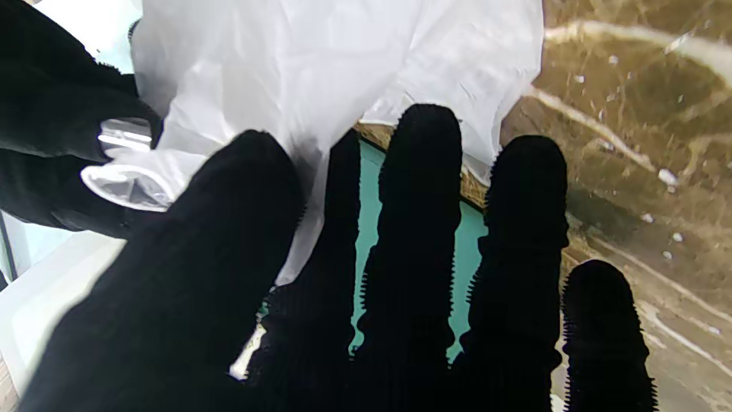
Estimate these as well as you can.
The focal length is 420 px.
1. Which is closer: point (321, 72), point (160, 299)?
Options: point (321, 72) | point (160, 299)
point (160, 299)
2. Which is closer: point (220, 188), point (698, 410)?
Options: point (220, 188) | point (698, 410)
point (220, 188)
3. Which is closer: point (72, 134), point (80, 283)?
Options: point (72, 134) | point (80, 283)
point (72, 134)
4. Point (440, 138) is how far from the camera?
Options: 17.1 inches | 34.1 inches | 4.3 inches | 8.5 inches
4.3 inches
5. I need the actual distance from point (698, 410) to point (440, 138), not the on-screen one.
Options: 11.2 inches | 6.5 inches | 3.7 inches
11.2 inches
